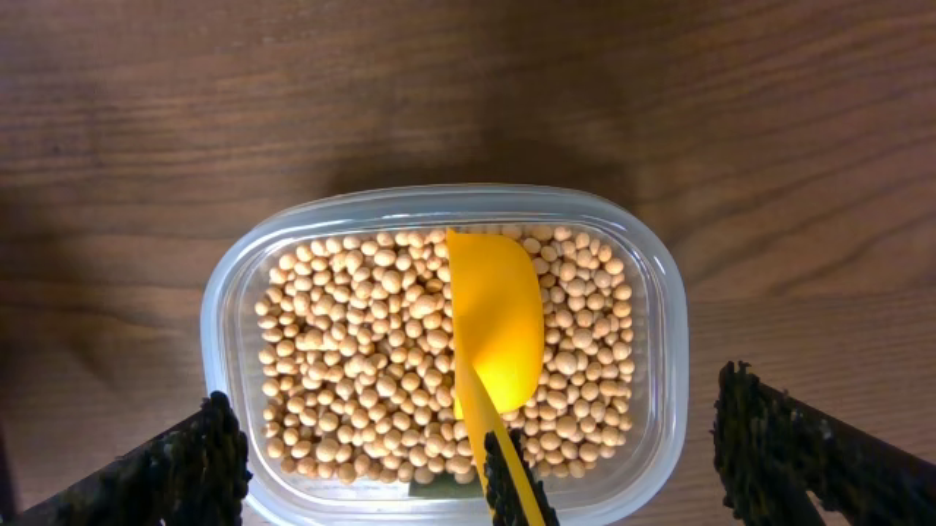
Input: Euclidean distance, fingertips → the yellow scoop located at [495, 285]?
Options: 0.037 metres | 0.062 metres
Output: 0.062 metres
